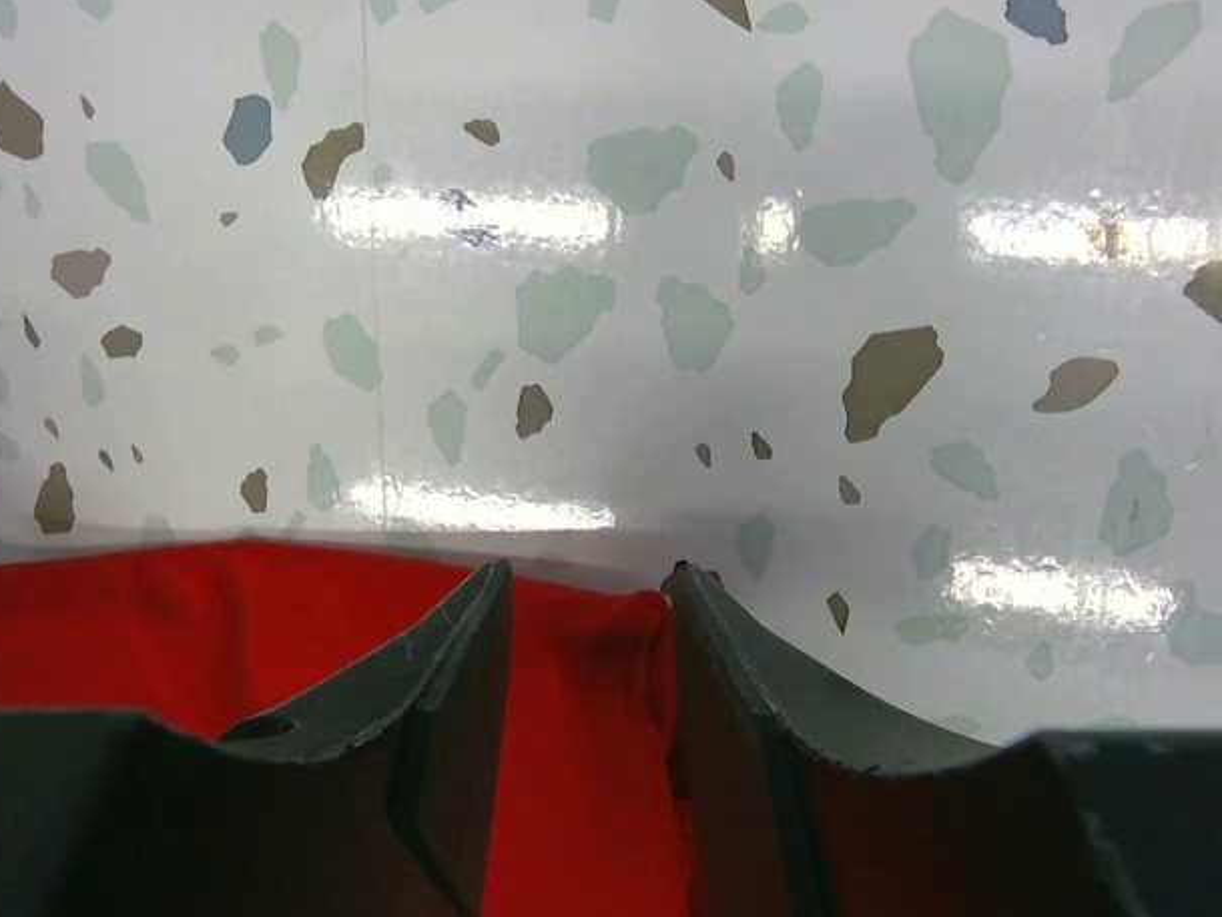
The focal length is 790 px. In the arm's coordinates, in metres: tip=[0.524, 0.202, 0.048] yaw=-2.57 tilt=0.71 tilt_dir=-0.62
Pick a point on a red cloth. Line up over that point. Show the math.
Red cloth: at (193, 635)
Spot straight below the gripper: (629, 539)
Error right in the picture ~ -0.112 m
Error up in the picture ~ -0.032 m
Picture right, in the arm's axes = (cos(yaw), sin(yaw)) = (cos(-2.57), sin(-2.57)) = (-0.841, -0.541)
Picture up, in the arm's axes = (-sin(yaw), cos(yaw)) = (0.541, -0.841)
Move = error right * picture right + error up * picture up = -0.112 * (-0.841, -0.541) + (-0.032) * (0.541, -0.841) = (0.077, 0.088) m
Goal = tip + move = (0.524, 0.202) + (0.077, 0.088) = (0.601, 0.290) m
Length of the move = sqrt(0.077**2 + 0.088**2) = 0.117 m
Lined up already (within 0.02 m)? 0.117 >= 0.02, so no
